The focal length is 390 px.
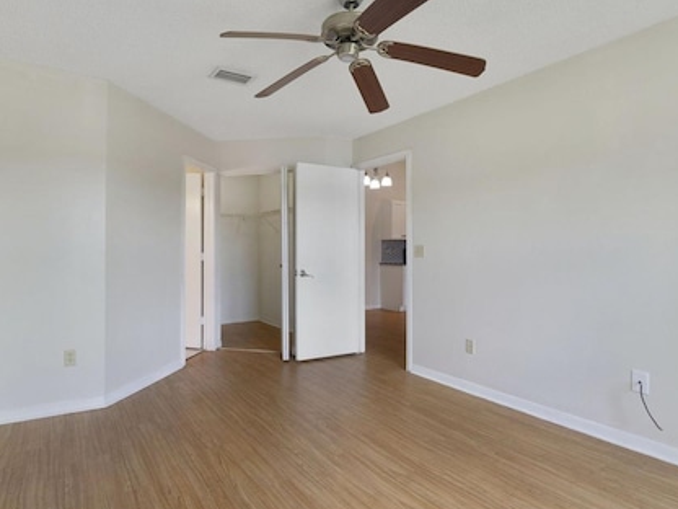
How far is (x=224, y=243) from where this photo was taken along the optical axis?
5.86 metres

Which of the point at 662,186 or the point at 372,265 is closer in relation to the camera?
the point at 662,186

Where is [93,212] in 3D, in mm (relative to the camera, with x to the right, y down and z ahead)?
(-1747, -293, 2666)

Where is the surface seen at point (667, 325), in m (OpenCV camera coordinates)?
(1.76, 0.39, 2.29)

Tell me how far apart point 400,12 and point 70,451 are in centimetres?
276

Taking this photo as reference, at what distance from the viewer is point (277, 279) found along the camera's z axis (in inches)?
226

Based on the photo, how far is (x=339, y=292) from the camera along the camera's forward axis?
4192 mm

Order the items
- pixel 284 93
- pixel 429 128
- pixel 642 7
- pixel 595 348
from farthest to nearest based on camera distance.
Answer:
pixel 429 128 > pixel 284 93 > pixel 595 348 > pixel 642 7

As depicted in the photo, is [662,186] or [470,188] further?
[470,188]

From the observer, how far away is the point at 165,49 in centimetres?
233

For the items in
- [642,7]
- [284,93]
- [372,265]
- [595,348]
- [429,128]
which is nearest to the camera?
[642,7]

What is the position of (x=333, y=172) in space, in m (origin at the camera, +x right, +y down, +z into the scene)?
(-0.08, -0.86, 4.14)

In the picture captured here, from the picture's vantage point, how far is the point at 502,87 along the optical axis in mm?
3051

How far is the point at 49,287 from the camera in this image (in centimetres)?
252

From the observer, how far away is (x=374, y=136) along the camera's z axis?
13.6ft

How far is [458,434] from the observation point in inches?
100

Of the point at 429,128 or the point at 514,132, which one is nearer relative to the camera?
the point at 514,132

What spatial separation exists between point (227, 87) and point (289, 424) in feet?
8.04

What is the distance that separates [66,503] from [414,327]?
2.84 meters

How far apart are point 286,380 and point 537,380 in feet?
6.36

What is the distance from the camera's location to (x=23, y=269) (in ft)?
7.97

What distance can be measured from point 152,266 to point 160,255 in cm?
14

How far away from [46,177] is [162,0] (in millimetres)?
1456
